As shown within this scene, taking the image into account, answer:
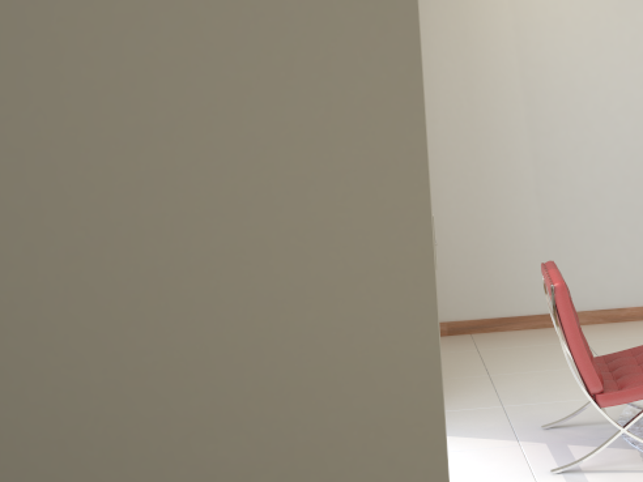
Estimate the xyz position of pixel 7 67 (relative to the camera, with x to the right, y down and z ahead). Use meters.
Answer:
(-0.56, -0.32, 2.14)

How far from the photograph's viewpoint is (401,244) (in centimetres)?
215

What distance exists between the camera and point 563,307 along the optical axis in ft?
16.1

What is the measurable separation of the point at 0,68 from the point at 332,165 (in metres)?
0.62

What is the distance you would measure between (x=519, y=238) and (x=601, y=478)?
10.7ft

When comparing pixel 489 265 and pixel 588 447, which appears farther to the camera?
pixel 489 265

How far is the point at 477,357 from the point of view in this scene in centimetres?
733

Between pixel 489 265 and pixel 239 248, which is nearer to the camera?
pixel 239 248

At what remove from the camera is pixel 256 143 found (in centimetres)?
214

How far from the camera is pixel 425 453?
7.21ft

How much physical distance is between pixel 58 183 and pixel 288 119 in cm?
43

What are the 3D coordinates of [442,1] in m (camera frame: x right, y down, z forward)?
(0.82, -1.64, 7.80)

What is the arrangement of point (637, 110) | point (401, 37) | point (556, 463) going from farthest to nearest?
1. point (637, 110)
2. point (556, 463)
3. point (401, 37)

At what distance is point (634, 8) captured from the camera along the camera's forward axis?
7.76 m

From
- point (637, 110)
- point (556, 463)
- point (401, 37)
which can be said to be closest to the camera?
point (401, 37)

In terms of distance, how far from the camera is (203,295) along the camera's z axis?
218 cm

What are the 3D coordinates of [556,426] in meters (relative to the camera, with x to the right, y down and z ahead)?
(1.14, 0.90, 5.69)

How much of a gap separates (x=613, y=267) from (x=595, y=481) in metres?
3.33

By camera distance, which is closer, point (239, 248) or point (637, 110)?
point (239, 248)

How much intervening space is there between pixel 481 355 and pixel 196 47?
5.48m

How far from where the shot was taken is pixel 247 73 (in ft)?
6.98

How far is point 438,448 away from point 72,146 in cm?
87

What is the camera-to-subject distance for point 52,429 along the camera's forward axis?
2216 mm
